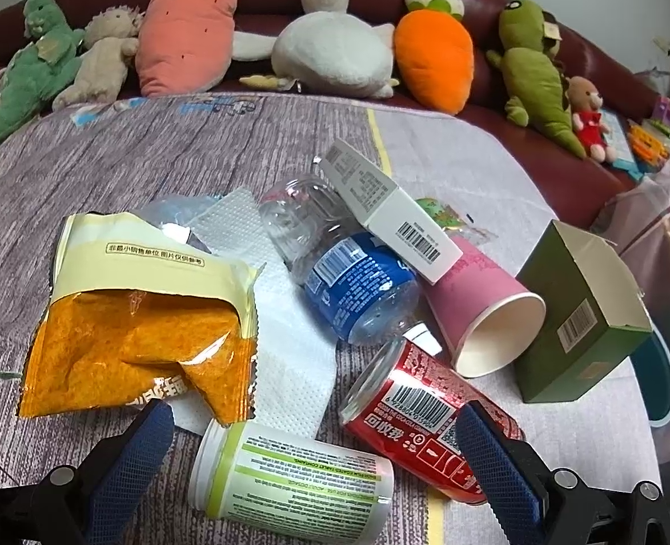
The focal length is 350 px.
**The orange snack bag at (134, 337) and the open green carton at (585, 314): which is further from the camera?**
I think the open green carton.

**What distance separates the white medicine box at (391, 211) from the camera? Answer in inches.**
Depth: 7.7 in.

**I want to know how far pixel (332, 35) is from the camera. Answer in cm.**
60.1 cm.

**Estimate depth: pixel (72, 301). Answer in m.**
The camera is 0.110 m from pixel (72, 301).

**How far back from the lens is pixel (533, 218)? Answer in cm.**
39.3 cm, roughly.

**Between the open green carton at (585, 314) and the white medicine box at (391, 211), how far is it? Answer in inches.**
~5.3 in

